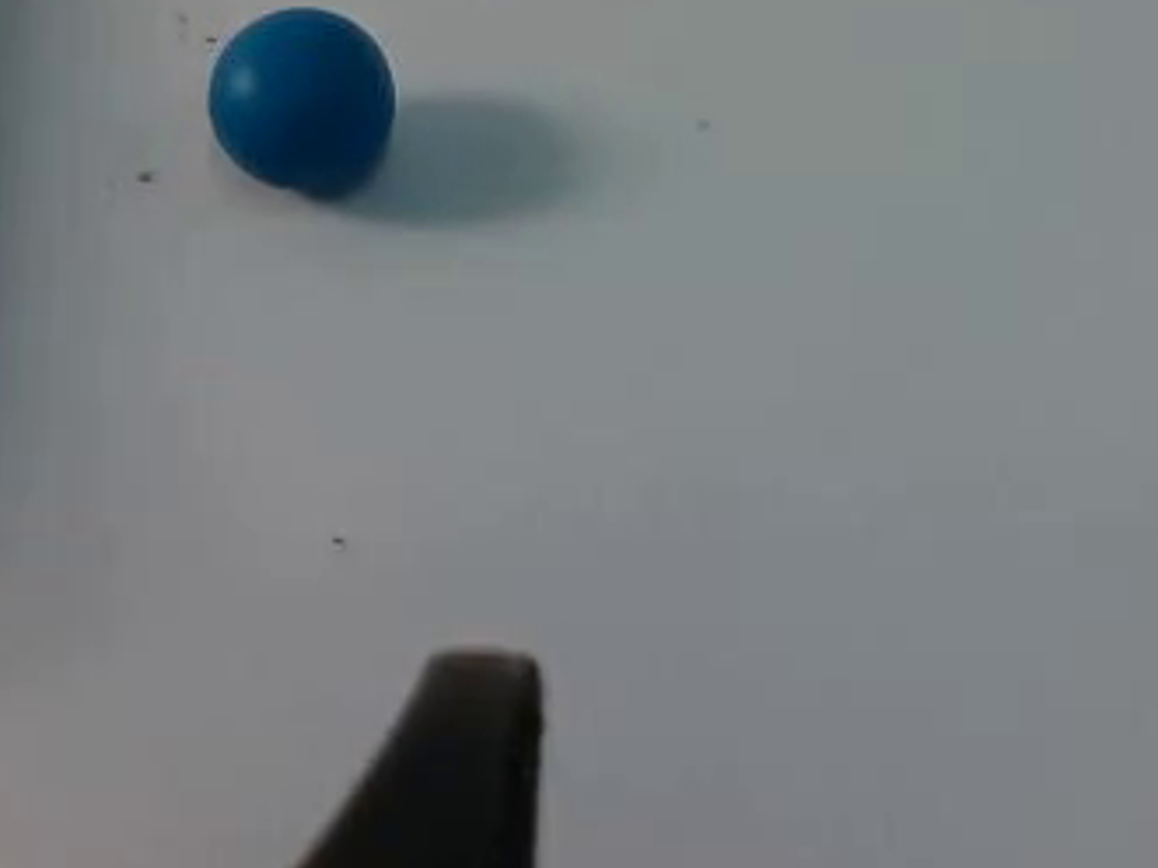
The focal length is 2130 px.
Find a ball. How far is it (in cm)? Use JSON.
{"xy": [306, 99], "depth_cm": 45.7}
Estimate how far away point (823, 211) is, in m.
0.48
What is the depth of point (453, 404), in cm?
44.9
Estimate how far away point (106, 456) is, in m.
0.44
